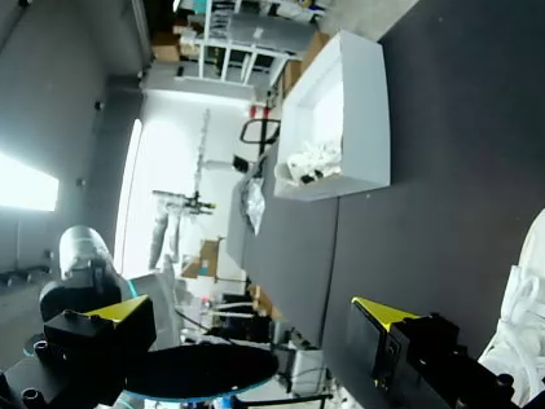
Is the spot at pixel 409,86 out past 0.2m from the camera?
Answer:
yes
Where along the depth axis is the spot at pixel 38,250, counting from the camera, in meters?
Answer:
2.62m
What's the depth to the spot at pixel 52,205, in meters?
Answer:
1.88m
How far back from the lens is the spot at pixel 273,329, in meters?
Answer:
2.29m
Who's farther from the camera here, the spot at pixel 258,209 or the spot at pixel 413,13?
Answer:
the spot at pixel 258,209
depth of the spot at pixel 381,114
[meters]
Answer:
0.43m
